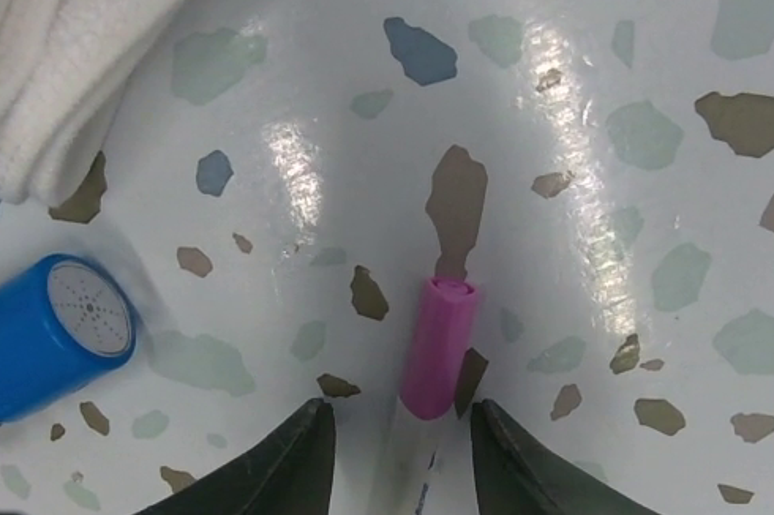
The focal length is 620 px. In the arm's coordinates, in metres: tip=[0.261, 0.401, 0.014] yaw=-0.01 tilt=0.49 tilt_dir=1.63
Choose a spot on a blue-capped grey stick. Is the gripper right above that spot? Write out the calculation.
Blue-capped grey stick: pixel (22, 351)
Where the gripper would land: (400, 411)
Offset right in the picture ≈ -0.073 m
Offset up in the picture ≈ 0.024 m
Picture right, in the arm's axes = (cos(yaw), sin(yaw)) = (cos(-0.01), sin(-0.01)) = (1.000, -0.010)
Picture up, in the arm's axes = (-sin(yaw), cos(yaw)) = (0.010, 1.000)
Move = offset right * picture right + offset up * picture up = -0.073 * (1.000, -0.010) + 0.024 * (0.010, 1.000) = (-0.073, 0.025) m
Goal = tip + move = (0.261, 0.401) + (-0.073, 0.025) = (0.188, 0.426) m
Length of the move = sqrt((-0.073)^2 + 0.025^2) = 0.077 m
Lined up (within 0.02 m)? 0.077 >= 0.02, so no
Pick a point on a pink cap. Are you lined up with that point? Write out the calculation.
Pink cap: pixel (438, 346)
Where the gripper would land: (400, 411)
Offset right in the picture ≈ 0.009 m
Offset up in the picture ≈ 0.019 m
Picture right, in the arm's axes = (cos(yaw), sin(yaw)) = (cos(-0.01), sin(-0.01)) = (1.000, -0.010)
Picture up, in the arm's axes = (-sin(yaw), cos(yaw)) = (0.010, 1.000)
Move = offset right * picture right + offset up * picture up = 0.009 * (1.000, -0.010) + 0.019 * (0.010, 1.000) = (0.009, 0.019) m
Goal = tip + move = (0.261, 0.401) + (0.009, 0.019) = (0.270, 0.420) m
Length of the move = sqrt(0.009^2 + 0.019^2) = 0.021 m
Lined up (within 0.02 m)? 0.021 >= 0.02, so no
